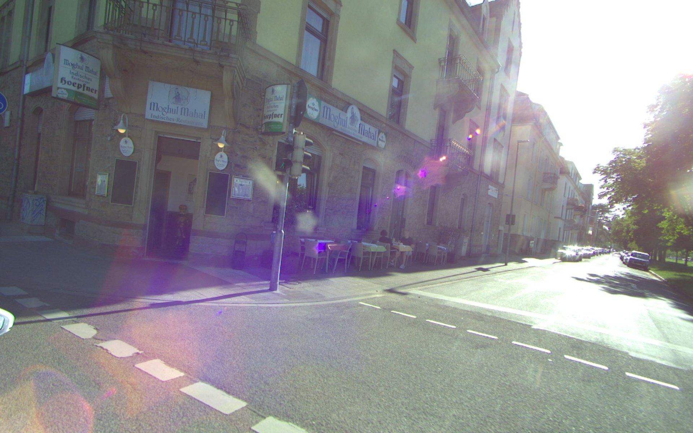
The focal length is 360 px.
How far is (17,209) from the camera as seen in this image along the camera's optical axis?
1143cm

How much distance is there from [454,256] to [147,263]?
13.1m

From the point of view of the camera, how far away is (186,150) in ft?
27.2

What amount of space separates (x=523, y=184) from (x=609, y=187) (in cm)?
624

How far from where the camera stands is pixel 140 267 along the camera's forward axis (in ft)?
24.1

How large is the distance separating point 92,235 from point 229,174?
340cm

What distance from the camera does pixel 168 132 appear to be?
798 centimetres

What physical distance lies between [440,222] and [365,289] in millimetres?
10368

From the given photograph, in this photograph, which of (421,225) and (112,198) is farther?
(421,225)

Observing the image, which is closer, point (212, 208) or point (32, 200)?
point (212, 208)

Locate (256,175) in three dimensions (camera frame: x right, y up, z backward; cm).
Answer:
(-227, 120, -877)

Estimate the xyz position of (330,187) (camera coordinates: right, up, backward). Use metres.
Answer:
(-0.53, 1.15, -10.99)

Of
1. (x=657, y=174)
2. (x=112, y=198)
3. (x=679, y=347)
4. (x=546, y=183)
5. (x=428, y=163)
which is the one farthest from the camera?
(x=546, y=183)

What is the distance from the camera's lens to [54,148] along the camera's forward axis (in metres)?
9.98

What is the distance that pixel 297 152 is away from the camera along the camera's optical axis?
7.08m

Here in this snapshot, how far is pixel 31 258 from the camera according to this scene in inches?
279

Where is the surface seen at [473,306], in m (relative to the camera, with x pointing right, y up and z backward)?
(2.79, -1.72, -7.95)

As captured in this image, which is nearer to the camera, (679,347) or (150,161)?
(679,347)

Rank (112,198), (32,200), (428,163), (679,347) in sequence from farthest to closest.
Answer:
1. (428,163)
2. (32,200)
3. (112,198)
4. (679,347)

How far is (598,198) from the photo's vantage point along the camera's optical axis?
29150 millimetres

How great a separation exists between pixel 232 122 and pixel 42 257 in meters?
4.67

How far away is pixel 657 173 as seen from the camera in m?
26.3

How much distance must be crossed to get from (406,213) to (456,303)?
24.3 feet
